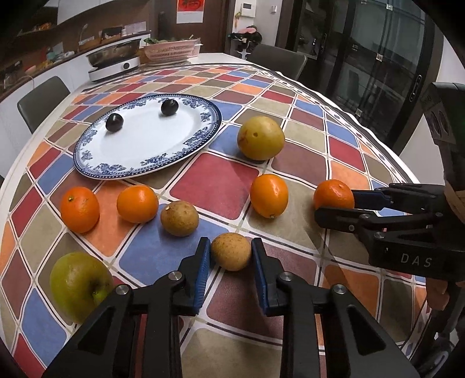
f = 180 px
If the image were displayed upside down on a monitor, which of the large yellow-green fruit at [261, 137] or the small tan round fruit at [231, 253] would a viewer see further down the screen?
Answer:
the large yellow-green fruit
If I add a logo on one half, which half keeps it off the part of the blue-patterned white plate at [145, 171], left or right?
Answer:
right
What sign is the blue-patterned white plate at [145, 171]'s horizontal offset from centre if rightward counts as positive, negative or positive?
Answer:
negative
